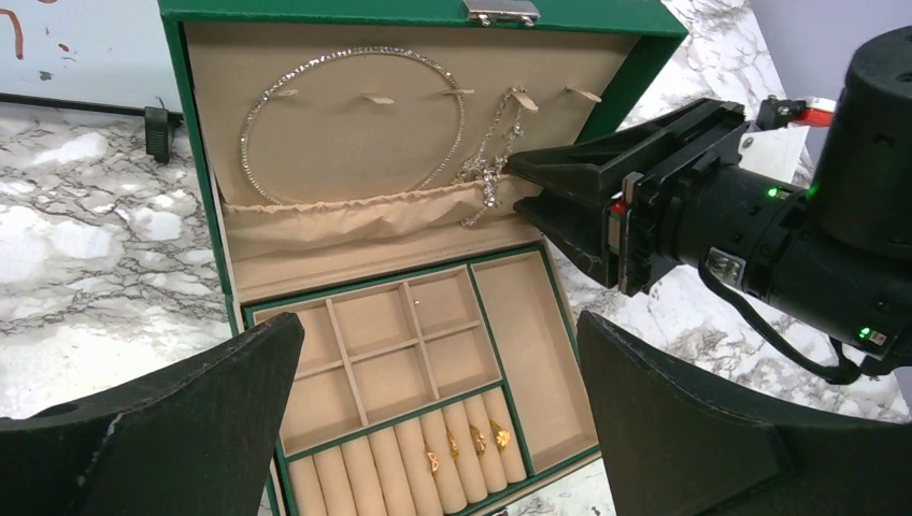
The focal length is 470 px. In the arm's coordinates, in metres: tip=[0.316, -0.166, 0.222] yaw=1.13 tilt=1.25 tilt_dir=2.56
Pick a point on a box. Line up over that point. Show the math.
Box: at (337, 90)
Spot straight below the gripper: (348, 375)
Offset right in the image ≈ -0.036 m
Offset up in the image ≈ 0.101 m
Image right, in the arm's axes = (cos(yaw), sin(yaw)) = (cos(1.13), sin(1.13)) = (0.427, 0.904)
Image up, in the arm's axes = (-sin(yaw), cos(yaw)) = (-0.904, 0.427)
Move = offset right * image right + offset up * image up = -0.036 * (0.427, 0.904) + 0.101 * (-0.904, 0.427) = (-0.107, 0.011) m
Goal = tip + move = (0.316, -0.166) + (-0.107, 0.011) = (0.209, -0.155) m
Length of the move = sqrt((-0.107)^2 + 0.011^2) = 0.108 m
Lined up before the move (within 0.02 m)? 0.108 >= 0.02, so no
